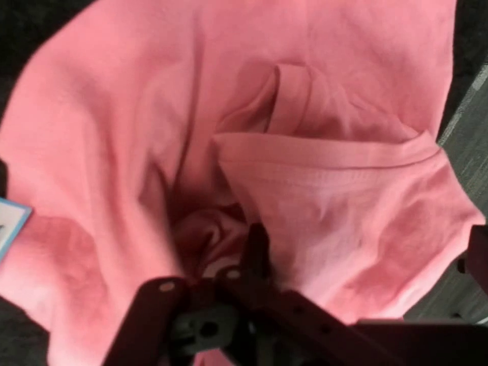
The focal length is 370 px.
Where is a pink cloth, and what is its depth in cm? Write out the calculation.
Location: (212, 116)
Edge pixels: (8, 194), (433, 138)
Size in the image = sqrt((433 - 8)^2 + (194 - 138)^2) = 429 px
True size ≈ 18.6 cm
Depth = focal length * true size / size in the image = 370 * 18.6 / 429 = 16.0 cm
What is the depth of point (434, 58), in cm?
17.2
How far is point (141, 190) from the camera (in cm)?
13.9
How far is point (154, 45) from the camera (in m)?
0.132
